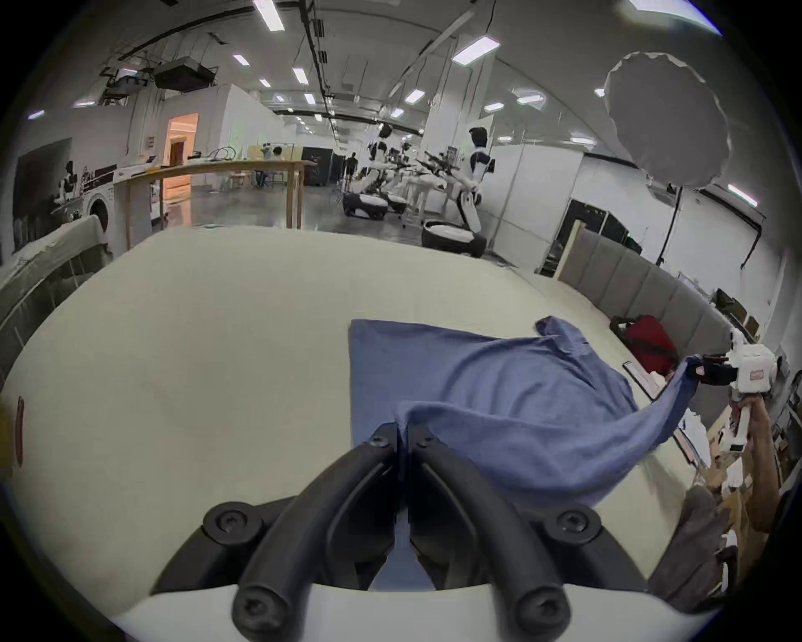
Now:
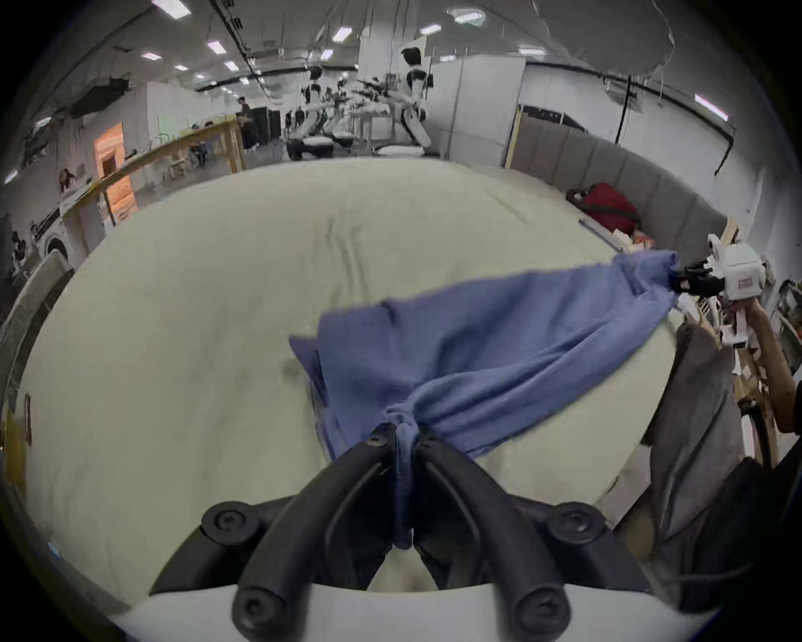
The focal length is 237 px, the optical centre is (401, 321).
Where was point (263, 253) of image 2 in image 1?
[309, 427]
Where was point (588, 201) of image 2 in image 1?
[632, 333]
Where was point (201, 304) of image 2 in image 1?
[235, 486]
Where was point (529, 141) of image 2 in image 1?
[582, 256]
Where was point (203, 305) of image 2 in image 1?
[238, 489]
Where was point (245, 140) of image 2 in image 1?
[306, 176]
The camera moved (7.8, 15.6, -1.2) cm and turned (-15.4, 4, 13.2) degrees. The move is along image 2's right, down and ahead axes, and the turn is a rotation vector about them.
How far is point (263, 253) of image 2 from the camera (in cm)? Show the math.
In image 1: (309, 427)
Lens distortion: too large to triangulate
Depth ≈ 25.6 cm
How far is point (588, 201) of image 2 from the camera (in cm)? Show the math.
In image 1: (632, 333)
Lens distortion: too large to triangulate
Depth ≈ 65.8 cm
